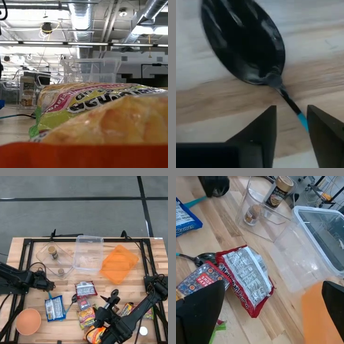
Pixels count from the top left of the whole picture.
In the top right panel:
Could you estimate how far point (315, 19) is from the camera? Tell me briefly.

0.108 metres.

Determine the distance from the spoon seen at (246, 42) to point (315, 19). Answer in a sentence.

It's about 0.054 metres.

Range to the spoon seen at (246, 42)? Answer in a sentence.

It's 0.101 metres away.

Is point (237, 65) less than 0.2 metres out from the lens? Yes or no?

yes

